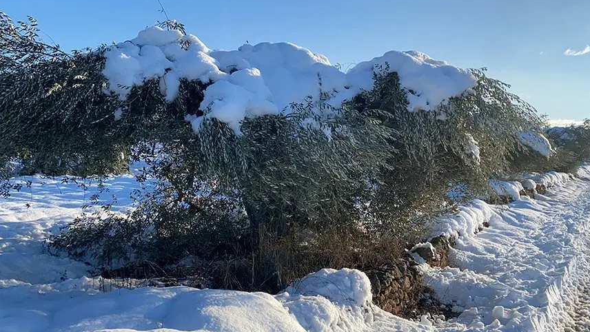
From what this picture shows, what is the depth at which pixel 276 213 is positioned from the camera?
5.70 m

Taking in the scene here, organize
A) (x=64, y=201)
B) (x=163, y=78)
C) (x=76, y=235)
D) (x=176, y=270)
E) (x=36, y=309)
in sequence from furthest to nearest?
(x=64, y=201) > (x=76, y=235) > (x=176, y=270) > (x=163, y=78) > (x=36, y=309)

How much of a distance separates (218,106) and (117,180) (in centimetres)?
1144

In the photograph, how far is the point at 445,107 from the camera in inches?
208

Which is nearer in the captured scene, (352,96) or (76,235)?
(352,96)

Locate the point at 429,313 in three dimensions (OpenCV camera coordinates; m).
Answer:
(1.90, 2.10, 5.61)

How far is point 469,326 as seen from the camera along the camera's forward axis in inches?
199

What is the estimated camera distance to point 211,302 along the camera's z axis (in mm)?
3815

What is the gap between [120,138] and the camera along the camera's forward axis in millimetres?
4867

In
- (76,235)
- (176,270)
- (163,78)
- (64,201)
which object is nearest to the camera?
(163,78)

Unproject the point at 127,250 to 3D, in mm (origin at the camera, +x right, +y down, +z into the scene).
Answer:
(-2761, 1389, 6538)

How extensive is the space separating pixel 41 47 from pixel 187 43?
1686 mm

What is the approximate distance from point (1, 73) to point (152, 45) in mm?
1653

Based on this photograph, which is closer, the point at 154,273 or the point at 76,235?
the point at 154,273

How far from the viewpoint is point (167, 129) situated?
15.1ft

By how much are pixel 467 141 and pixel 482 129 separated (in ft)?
0.84

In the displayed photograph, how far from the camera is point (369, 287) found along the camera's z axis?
4.96 m

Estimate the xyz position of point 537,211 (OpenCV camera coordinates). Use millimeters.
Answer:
(8577, 1622, 13986)

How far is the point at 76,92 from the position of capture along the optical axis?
14.3ft

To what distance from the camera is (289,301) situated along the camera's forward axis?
4364 millimetres

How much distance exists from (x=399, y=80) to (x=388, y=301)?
3.03 meters

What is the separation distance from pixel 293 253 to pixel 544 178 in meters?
21.0

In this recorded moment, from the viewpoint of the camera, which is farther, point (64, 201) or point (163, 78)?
point (64, 201)
